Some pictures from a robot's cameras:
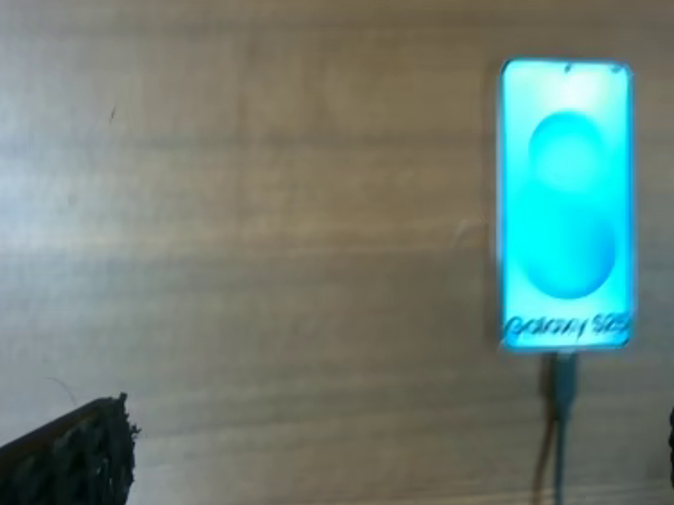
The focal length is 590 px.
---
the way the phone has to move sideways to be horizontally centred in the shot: left.
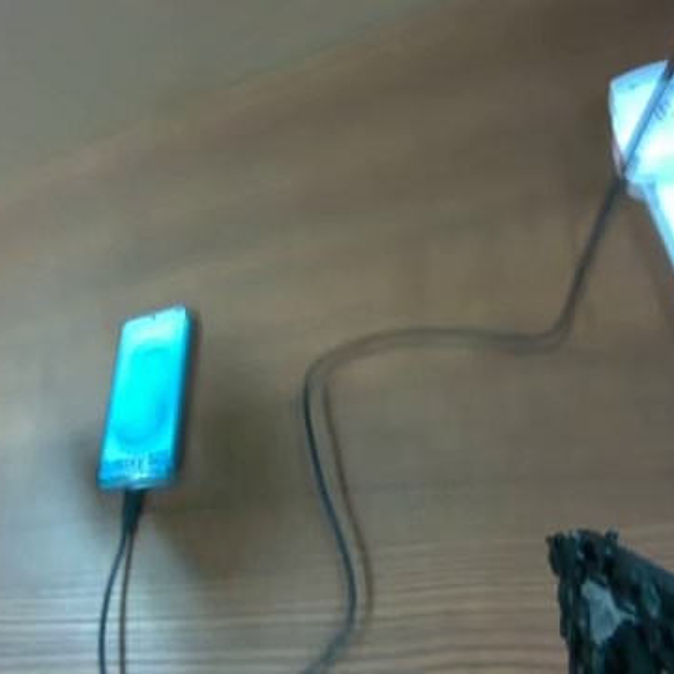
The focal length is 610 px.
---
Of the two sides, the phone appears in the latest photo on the left.
